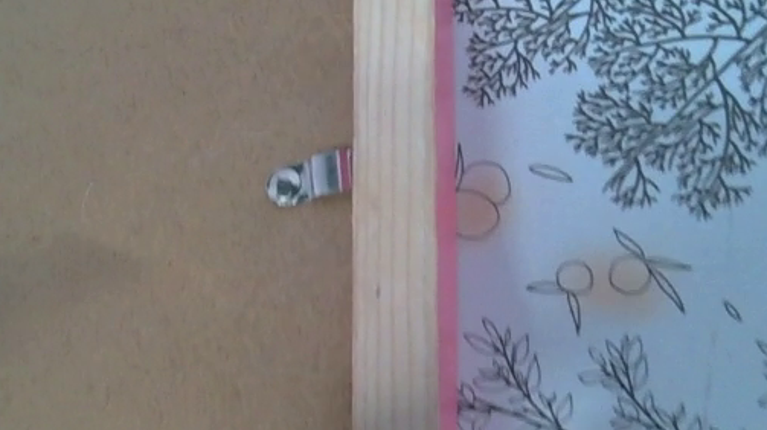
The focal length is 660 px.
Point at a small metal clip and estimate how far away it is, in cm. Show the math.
Location: (313, 179)
Opposite edges: (266, 190), (350, 167)
Size in the image = sqrt((350 - 266)**2 + (190 - 167)**2) = 87 px
Physical size ~ 1.7 cm
Distance = focal length * physical size / size in the image = 660 * 1.7 / 87 = 12.9 cm
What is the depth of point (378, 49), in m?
0.12
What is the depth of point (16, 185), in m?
0.15
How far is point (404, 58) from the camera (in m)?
0.12
